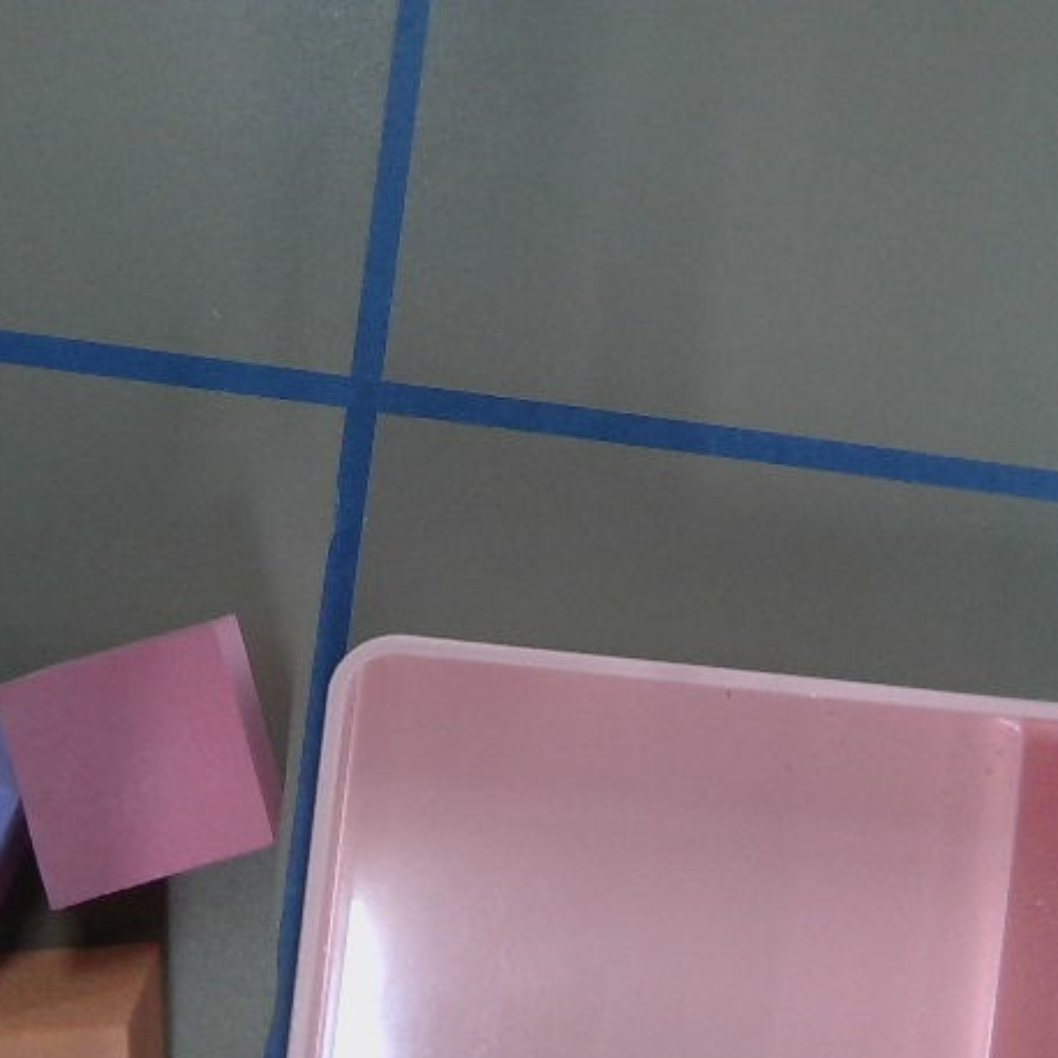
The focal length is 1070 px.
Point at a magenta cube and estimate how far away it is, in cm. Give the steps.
Position in the image: (142, 756)
Edges: (111, 649), (175, 873)
Span in pixels = √((175 − 111)² + (873 − 649)²) = 233 px
Actual span ≈ 6.1 cm
Depth = focal length × actual span / span in pixels = 1070 × 6.1 / 233 = 28.0 cm
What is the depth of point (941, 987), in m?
0.350
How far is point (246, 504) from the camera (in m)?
0.338
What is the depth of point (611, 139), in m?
0.344
